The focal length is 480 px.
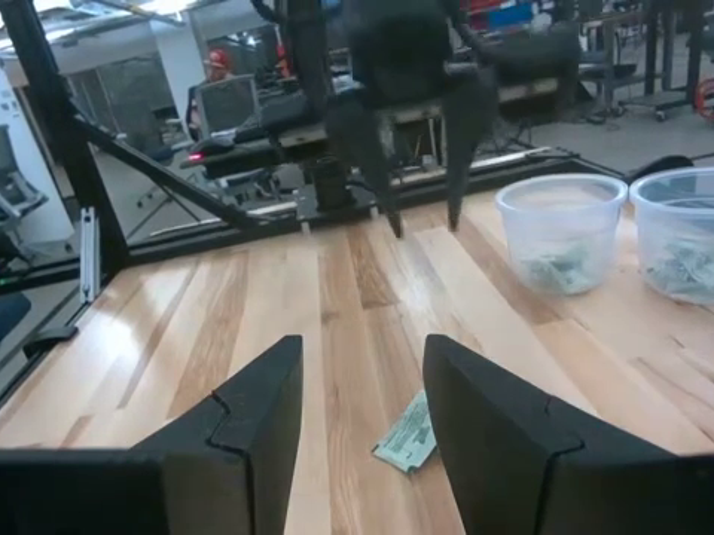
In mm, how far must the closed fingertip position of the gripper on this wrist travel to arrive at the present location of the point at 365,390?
275

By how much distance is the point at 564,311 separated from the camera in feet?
1.392

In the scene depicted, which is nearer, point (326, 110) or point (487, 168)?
point (326, 110)

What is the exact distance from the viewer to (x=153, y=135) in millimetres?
4201

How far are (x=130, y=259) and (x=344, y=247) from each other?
0.349m

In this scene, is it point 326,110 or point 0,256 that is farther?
point 0,256

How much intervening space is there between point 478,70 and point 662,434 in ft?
0.775

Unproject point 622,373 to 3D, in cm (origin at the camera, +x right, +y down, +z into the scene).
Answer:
(18.1, 7.3, 34.4)

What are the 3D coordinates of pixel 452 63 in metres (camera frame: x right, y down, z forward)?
(0.056, -0.120, 0.288)

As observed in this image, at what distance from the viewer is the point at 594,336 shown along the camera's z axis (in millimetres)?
386

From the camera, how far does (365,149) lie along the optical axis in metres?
0.286

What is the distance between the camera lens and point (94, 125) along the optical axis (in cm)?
66.3

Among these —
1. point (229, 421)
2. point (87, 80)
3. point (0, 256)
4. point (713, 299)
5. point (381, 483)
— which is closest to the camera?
point (229, 421)

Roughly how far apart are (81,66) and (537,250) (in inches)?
183.49

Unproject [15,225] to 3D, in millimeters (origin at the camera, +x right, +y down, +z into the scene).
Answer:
(-2485, -310, 3309)

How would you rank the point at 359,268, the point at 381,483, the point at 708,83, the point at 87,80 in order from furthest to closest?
the point at 87,80 > the point at 708,83 > the point at 359,268 > the point at 381,483

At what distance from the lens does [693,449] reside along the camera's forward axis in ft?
0.926

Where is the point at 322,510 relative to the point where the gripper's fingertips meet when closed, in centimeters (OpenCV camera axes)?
(-2.3, 12.3, 17.1)

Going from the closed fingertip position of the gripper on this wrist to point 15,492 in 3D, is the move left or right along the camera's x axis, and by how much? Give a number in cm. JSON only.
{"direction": "left", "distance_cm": 2.8}

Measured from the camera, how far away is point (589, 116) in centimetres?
394.7

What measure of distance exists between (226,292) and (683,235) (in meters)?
0.456

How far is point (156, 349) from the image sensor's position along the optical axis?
483mm

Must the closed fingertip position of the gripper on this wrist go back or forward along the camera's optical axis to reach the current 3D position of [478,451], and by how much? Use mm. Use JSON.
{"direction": "back", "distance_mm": 30}

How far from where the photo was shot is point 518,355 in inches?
14.99

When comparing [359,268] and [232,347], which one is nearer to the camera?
[232,347]

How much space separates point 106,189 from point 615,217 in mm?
657

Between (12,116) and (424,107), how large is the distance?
4.050m
